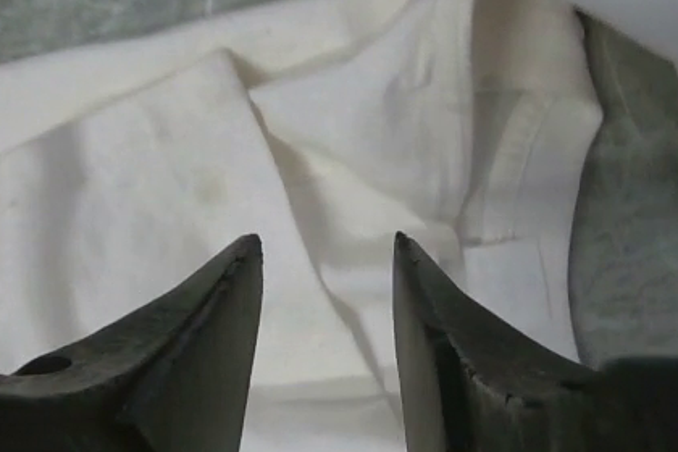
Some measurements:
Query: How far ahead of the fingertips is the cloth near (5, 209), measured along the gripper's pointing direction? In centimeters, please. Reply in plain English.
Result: In the pointing direction, the distance still to close between the jaws and the cloth near (5, 209) is 7.0 cm.
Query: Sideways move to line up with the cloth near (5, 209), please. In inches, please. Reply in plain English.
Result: In the left-right direction, the cloth near (5, 209) is displaced from the claw by 5.3 in left.
